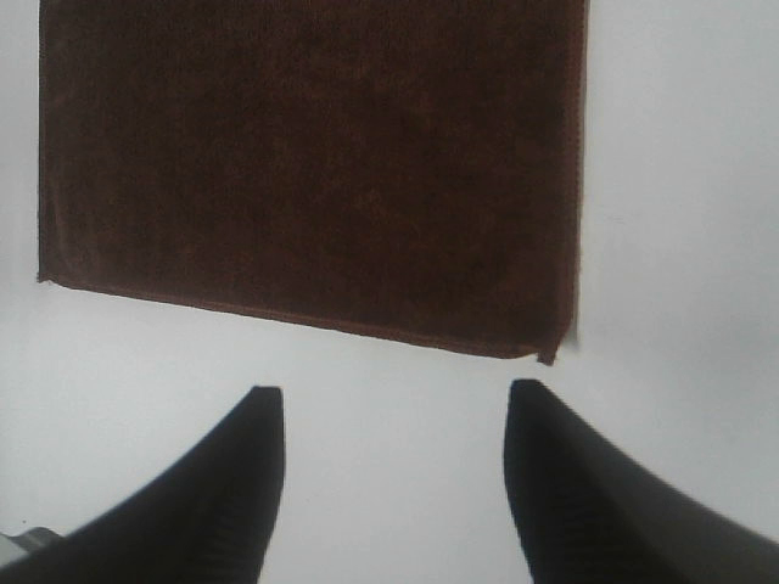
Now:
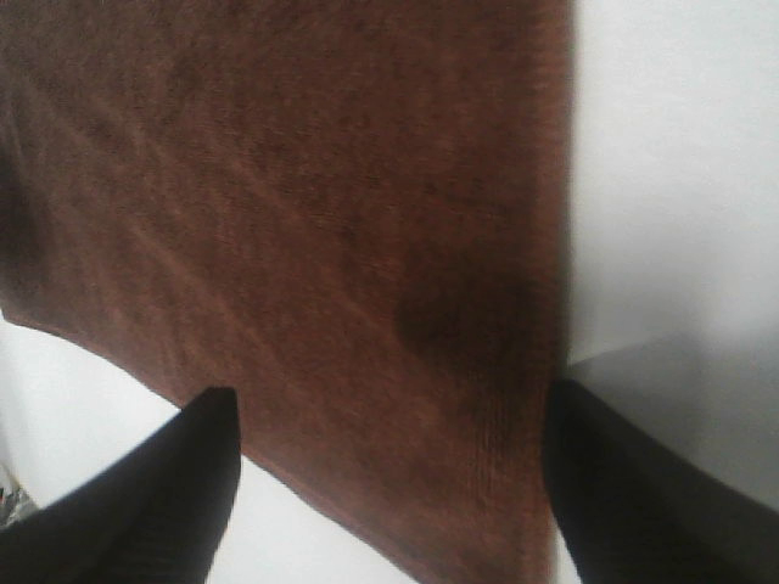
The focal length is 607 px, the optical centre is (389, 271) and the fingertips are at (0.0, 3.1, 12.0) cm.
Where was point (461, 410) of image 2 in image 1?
[513, 211]
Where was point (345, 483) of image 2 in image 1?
[412, 308]
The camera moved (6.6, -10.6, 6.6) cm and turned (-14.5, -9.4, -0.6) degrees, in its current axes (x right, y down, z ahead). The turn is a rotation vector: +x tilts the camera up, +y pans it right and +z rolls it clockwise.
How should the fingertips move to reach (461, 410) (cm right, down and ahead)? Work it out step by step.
Match in image 1: (513, 211)
Lens distortion: small
Corrected for the turn = (513, 211) rotated by (14.5, 9.4, 0.6) degrees = (635, 43)
Disparity in y = 43 - 410 = -367 px
Pixels from centre = 43 - 271 = -228 px
Depth = (focal length * move down - pixels from centre * move ahead) / disparity = (607 * (-10.6) - (-228) * 6.6) / (-367) = (-6434.2 - (-1504.8)) / (-367) = -4929.4 / (-367) = 13.4 cm
Right of the camera = (x - centre x) * depth / focal length = (461 - 389) * 13.4 / 607 = 1.6 cm
Down from the camera = (y - centre y) * depth / focal length = (410 - 271) * 13.4 / 607 = 3.1 cm
Offset = (right, down, depth) - fingertips = (1.6, 3.1, 13.4) - (0.0, 3.1, 12.0) = (1.6, 0.0, 1.4) cm
Between the fingers? maybe
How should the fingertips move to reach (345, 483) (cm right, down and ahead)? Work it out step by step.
Match in image 1: (412, 308)
Lens distortion: small
Corrected for the turn = (412, 308) rotated by (14.5, 9.4, 0.6) degrees = (516, 152)
Disparity in y = 152 - 483 = -331 px
Pixels from centre = 152 - 271 = -119 px
Depth = (focal length * move down - pixels from centre * move ahead) / disparity = (607 * (-10.6) - (-119) * 6.6) / (-331) = (-6434.2 - (-785.4)) / (-331) = -5648.8 / (-331) = 17.1 cm
Right of the camera = (x - centre x) * depth / focal length = (345 - 389) * 17.1 / 607 = -1.2 cm
Down from the camera = (y - centre y) * depth / focal length = (483 - 271) * 17.1 / 607 = 6.0 cm
Offset = (right, down, depth) - fingertips = (-1.2, 6.0, 17.1) - (0.0, 3.1, 12.0) = (-1.2, 2.9, 5.1) cm
Between the fingers? no
